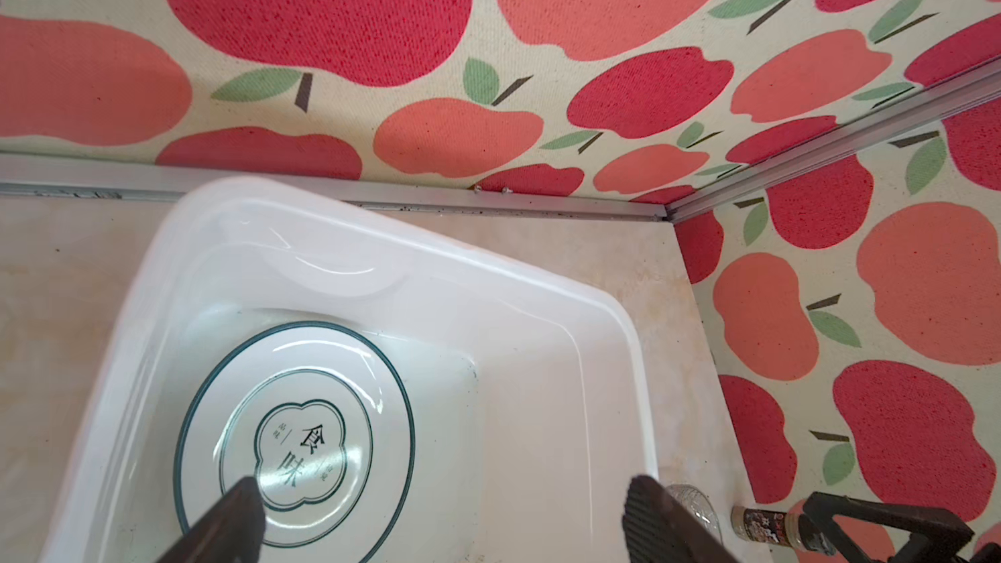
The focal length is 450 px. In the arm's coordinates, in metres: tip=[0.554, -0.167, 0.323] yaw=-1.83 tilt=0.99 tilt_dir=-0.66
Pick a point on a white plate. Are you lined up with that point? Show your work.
White plate: at (298, 417)
Spot straight below the gripper: (232, 466)
Gap right in the picture ≈ 0.040 m
Gap up in the picture ≈ 0.031 m
Picture right, in the arm's axes = (cos(yaw), sin(yaw)) = (cos(-1.83), sin(-1.83)) = (-0.256, -0.967)
Picture up, in the arm's axes = (-sin(yaw), cos(yaw)) = (0.967, -0.256)
Move = gap right × picture right + gap up × picture up = 0.040 × (-0.256, -0.967) + 0.031 × (0.967, -0.256) = (0.020, -0.047) m
Goal = tip + move = (0.554, -0.167) + (0.020, -0.047) = (0.574, -0.214) m
Distance to move = √(0.020² + (-0.047)²) = 0.051 m
Lined up (within 0.02 m)? 0.051 ≥ 0.02, so no
